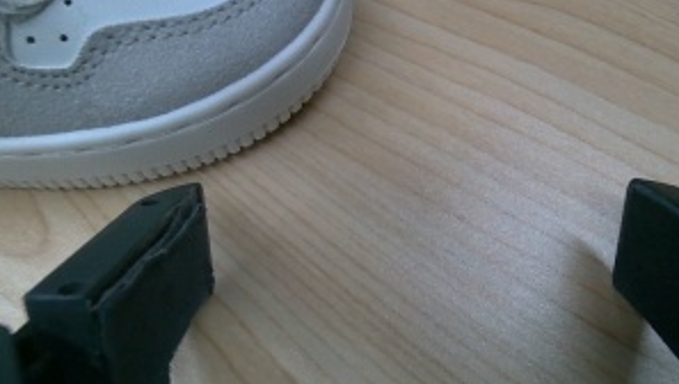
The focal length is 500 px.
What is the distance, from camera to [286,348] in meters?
0.097

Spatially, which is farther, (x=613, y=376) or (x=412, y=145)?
(x=412, y=145)

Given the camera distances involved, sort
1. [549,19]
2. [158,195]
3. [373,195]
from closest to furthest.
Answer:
[158,195] < [373,195] < [549,19]

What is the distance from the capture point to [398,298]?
0.327 ft

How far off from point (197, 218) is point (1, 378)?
33mm

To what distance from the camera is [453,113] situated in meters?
0.119

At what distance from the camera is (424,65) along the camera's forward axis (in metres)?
0.126

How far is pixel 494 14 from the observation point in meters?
0.133

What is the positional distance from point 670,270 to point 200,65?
0.291 ft

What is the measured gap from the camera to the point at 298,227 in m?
0.108

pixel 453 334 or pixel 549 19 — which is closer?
pixel 453 334

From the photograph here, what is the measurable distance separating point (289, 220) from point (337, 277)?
17 millimetres

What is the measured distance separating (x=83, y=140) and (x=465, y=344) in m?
0.083

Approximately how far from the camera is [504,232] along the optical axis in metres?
0.105

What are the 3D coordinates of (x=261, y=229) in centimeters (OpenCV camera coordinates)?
(-1.6, 0.8, 10.8)

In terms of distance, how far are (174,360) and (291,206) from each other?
0.037 metres

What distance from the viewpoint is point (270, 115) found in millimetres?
110

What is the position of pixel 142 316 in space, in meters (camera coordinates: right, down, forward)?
(-0.024, 0.016, 0.064)

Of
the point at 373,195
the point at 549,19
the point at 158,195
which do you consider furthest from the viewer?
the point at 549,19

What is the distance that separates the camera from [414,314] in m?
0.098

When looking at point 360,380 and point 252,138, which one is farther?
point 252,138

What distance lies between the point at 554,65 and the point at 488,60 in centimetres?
1.7

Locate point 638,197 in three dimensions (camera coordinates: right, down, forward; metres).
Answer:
(0.049, 0.001, 0.078)
